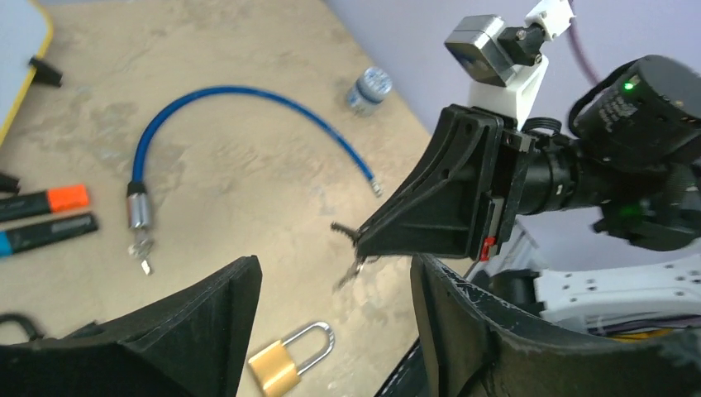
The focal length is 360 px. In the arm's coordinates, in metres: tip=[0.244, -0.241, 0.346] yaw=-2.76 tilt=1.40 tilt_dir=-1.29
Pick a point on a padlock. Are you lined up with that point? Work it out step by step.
Padlock: at (276, 370)
Going straight down, the gripper lands at: (205, 357)
Offset right in the image ≈ 0.080 m
Offset up in the image ≈ -0.010 m
Image right, in the arm's axes = (cos(yaw), sin(yaw)) = (cos(-2.76), sin(-2.76)) = (-0.928, -0.372)
Image up, in the arm's axes = (-sin(yaw), cos(yaw)) = (0.372, -0.928)
Move = offset right × image right + offset up × image up = 0.080 × (-0.928, -0.372) + (-0.010) × (0.372, -0.928) = (-0.078, -0.020) m
Target = tip + move = (0.244, -0.241) + (-0.078, -0.020) = (0.166, -0.261) m
Distance to move = √((-0.078)² + (-0.020)²) = 0.081 m
Lined up (within 0.02 m)? 0.081 ≥ 0.02, so no
